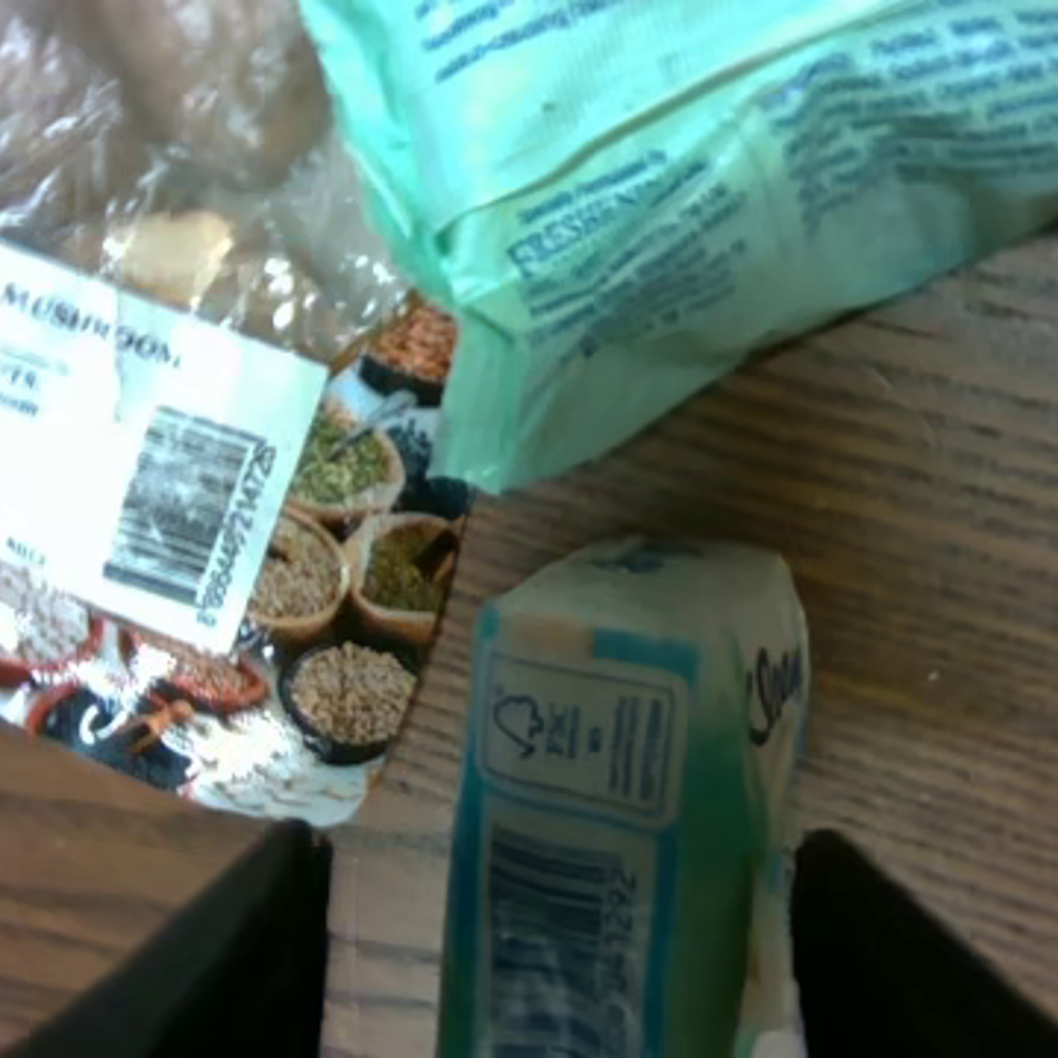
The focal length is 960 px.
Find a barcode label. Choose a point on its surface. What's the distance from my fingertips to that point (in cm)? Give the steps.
Where the fingertips would meet: at (583, 874), depth ≈ 9.5 cm
Barcode label: at (198, 454), depth ≈ 11.4 cm
Ahead = object depth - fingertip depth = 11.4 - 9.5 = 1.9 cm
Right of the fingertips ≈ -4.6 cm
Down from the fingertips ≈ -4.3 cm
Distance = sqrt(ahead^2 + right^2 + down^2) = sqrt(1.9^2 + (-4.6)^2 + (-4.3)^2) = 6.6 cm
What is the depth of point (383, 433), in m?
0.12
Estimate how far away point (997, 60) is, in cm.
8.7
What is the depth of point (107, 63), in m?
0.11
